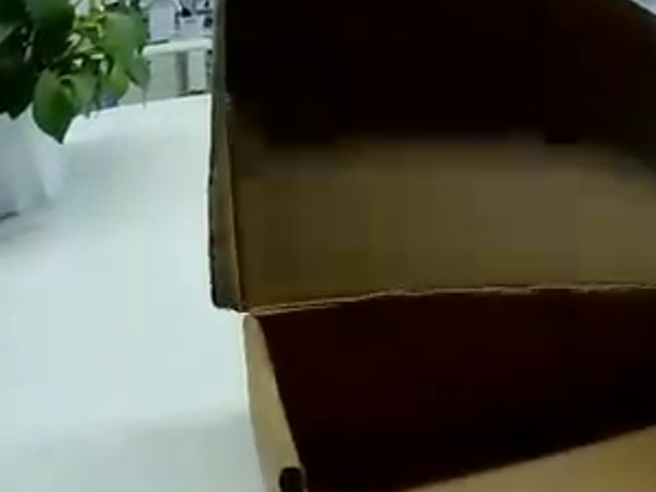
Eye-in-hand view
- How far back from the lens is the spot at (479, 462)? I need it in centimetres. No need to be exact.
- 18 centimetres
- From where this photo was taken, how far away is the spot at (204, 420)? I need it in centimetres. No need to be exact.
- 22 centimetres
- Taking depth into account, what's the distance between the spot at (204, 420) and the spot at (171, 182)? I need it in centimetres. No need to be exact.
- 35 centimetres
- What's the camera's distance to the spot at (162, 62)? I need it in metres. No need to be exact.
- 2.72 metres
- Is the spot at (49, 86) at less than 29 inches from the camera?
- yes
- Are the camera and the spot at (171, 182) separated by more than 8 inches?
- yes
